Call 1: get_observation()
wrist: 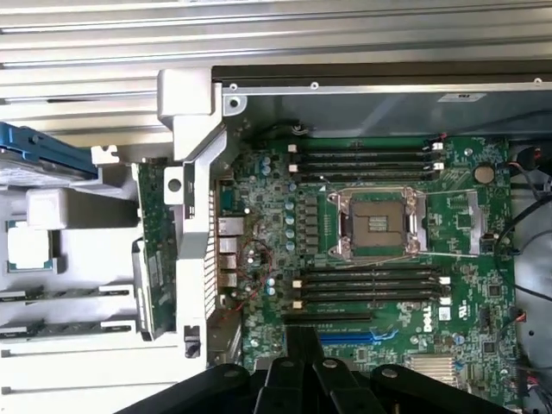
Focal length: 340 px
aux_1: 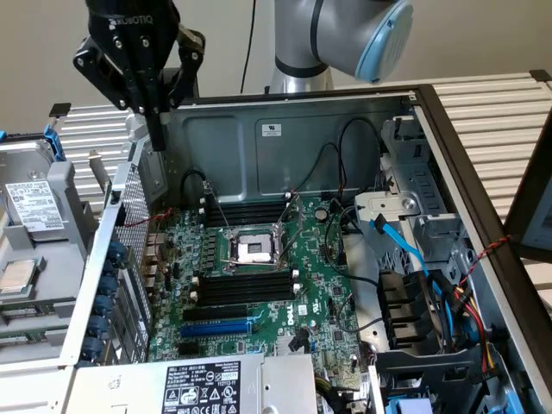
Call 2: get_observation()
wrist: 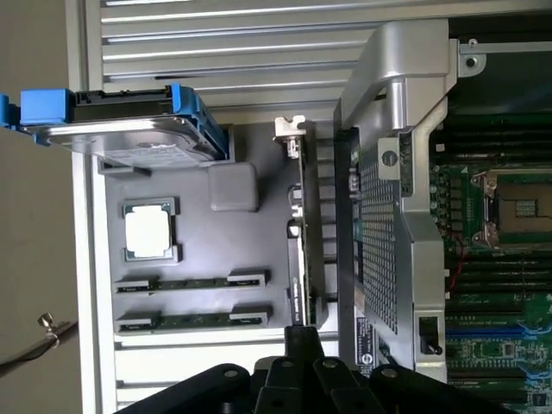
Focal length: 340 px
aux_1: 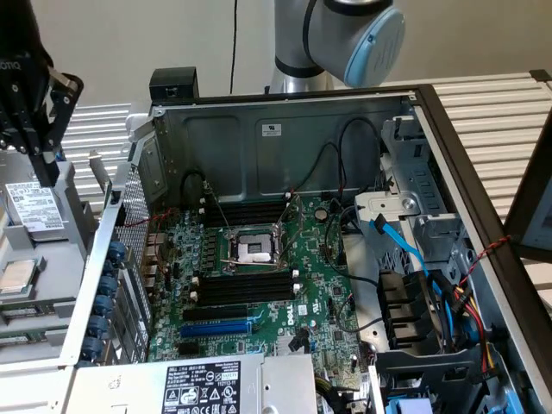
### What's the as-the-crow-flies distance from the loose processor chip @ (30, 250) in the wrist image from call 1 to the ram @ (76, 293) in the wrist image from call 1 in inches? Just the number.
2.6

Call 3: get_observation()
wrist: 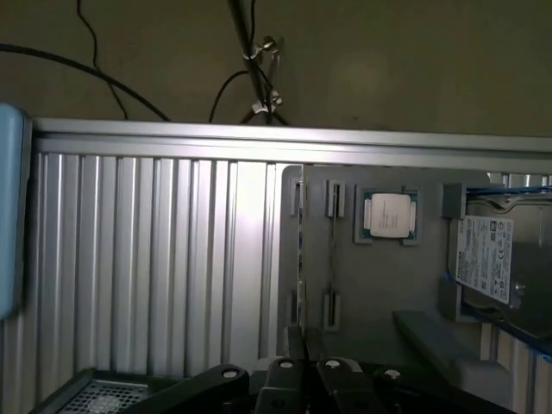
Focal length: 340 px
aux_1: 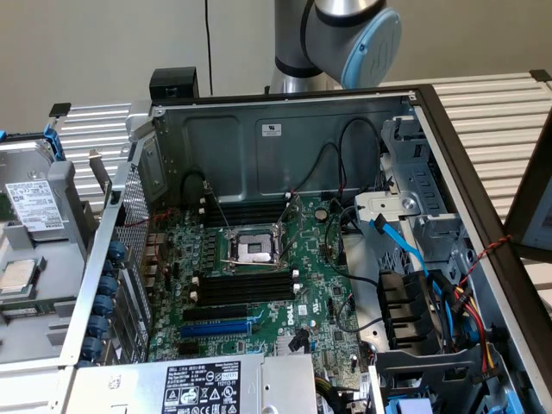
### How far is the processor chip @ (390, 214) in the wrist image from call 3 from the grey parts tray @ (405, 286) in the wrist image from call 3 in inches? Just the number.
3.0

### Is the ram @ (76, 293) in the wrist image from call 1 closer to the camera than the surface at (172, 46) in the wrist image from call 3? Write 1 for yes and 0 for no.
1

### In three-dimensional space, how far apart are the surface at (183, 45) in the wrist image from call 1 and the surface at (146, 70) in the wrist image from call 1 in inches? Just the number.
2.0

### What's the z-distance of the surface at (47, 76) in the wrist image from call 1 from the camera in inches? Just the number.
15.1

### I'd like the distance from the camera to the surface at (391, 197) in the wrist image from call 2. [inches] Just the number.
8.3

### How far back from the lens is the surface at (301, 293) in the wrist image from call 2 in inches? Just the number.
10.5

